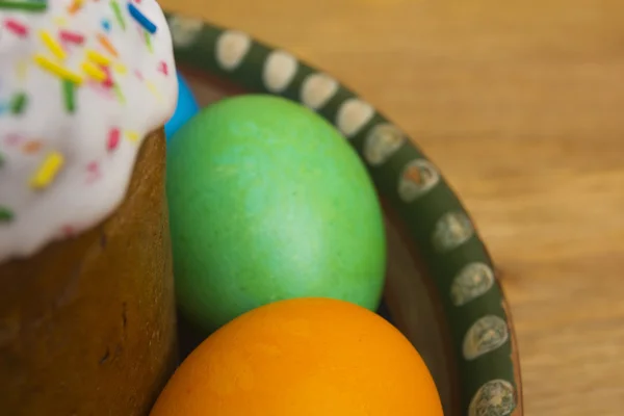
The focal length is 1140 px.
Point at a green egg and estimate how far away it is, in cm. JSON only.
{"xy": [268, 211], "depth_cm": 22.9}
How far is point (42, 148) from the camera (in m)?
0.166
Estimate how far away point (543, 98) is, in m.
0.344
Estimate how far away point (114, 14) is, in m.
0.179
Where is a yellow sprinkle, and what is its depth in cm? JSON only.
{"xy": [57, 70], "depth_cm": 16.8}
